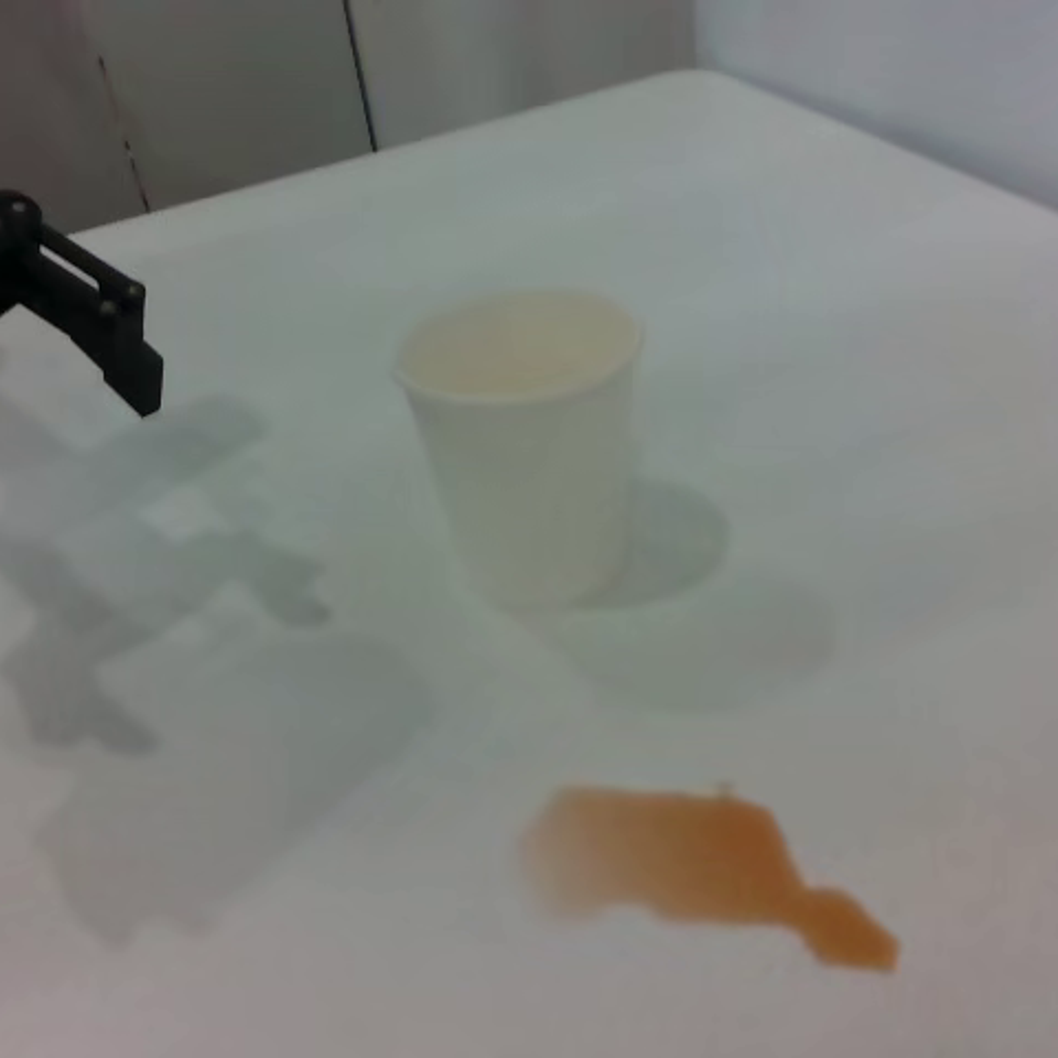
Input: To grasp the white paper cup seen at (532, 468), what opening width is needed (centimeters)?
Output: About 6.1cm
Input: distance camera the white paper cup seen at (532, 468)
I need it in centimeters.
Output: About 38.5cm
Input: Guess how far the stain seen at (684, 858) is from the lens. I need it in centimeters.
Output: About 33.8cm
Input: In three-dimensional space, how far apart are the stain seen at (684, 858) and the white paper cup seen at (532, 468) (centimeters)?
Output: About 11.7cm
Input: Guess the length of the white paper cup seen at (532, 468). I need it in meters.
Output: About 0.100m
